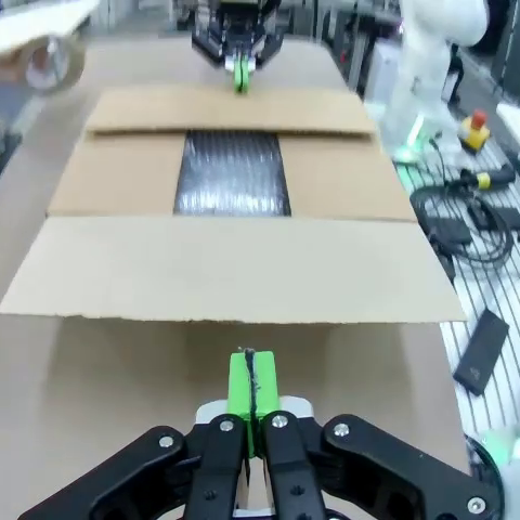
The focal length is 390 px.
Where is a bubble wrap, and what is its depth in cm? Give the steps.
Location: (232, 173)
Edges: (179, 173), (283, 175)
Size in the image = √((283 - 179)² + (175 - 173)²) = 104 px
Actual size ≈ 10.4 cm
Depth = focal length × actual size / size in the image = 390 × 10.4 / 104 = 39.0 cm
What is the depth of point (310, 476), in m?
0.081
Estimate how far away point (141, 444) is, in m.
0.098
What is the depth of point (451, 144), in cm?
79.6
